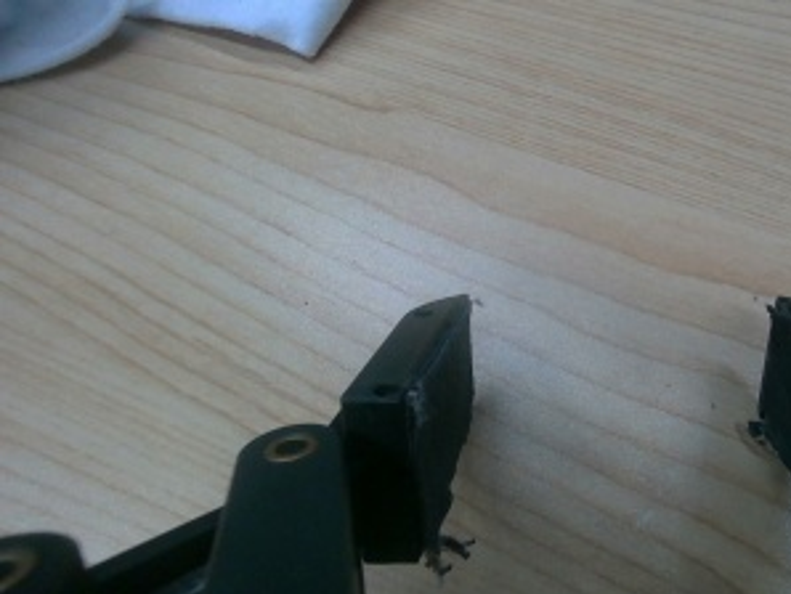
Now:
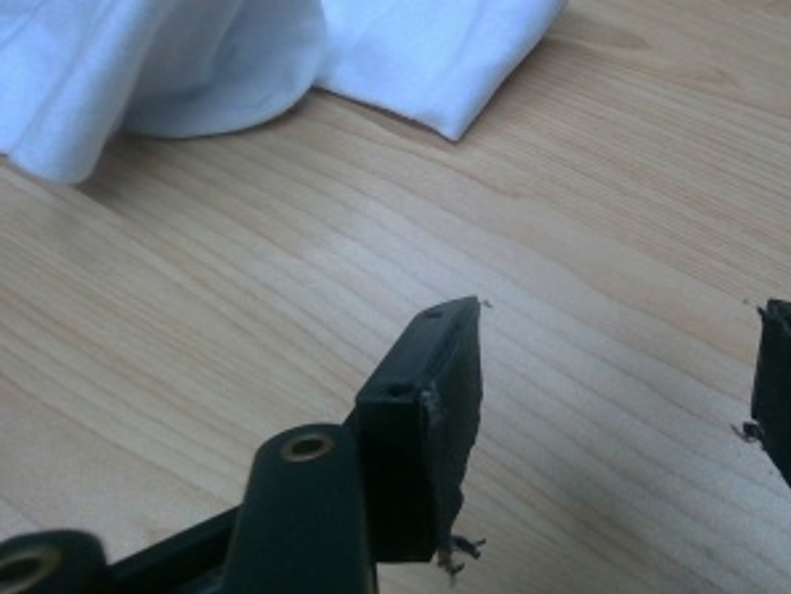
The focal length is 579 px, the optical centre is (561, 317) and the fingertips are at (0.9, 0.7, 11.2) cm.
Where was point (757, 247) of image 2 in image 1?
[687, 136]
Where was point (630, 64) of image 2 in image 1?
out of view
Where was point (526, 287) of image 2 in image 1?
[402, 213]
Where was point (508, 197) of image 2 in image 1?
[374, 113]
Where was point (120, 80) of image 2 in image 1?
out of view
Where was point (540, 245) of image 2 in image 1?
[412, 161]
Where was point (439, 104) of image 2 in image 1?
[282, 13]
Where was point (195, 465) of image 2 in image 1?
out of view
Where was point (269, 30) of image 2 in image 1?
out of view
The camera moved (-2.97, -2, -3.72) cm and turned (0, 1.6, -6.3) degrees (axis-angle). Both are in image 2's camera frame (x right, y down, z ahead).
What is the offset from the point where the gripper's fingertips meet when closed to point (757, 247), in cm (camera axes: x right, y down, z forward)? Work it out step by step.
In image 1: (687, 136)
Lens distortion: small
Without the rotation = (687, 136) rotated by (0, -1.6, 6.3) degrees = (689, 151)
Disparity in y = 151 - 247 = -96 px
Pixels from centre = 151 - 317 = -166 px
Depth = (focal length * move down - pixels from centre * move ahead) / disparity = (579 * (-2) - (-166) * (-3.72)) / (-96) = (-1158 - 617.52) / (-96) = -1775.52 / (-96) = 18.5 cm
Right of the camera = (x - centre x) * depth / focal length = (757 - 561) * 18.5 / 579 = 6.3 cm
Down from the camera = (y - centre y) * depth / focal length = (247 - 317) * 18.5 / 579 = -2.2 cm
Offset = (right, down, depth) - fingertips = (6.3, -2.2, 18.5) - (0.9, 0.7, 11.2) = (5.4, -2.9, 7.3) cm
Is that point where the fingertips would close? no
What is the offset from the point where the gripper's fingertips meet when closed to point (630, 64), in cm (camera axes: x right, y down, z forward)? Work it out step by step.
In image 1: out of view, so can't triangulate
Estimated depth ~ 22.4 cm
Right of the camera = (x - centre x) * depth / focal length = (630 - 561) * 22.4 / 579 = 2.7 cm
Down from the camera = (y - centre y) * depth / focal length = (64 - 317) * 22.4 / 579 = -9.8 cm
Offset = (right, down, depth) - fingertips = (2.7, -9.8, 22.4) - (0.9, 0.7, 11.2) = (1.8, -10.5, 11.2) cm
Is that point where the fingertips would close? no
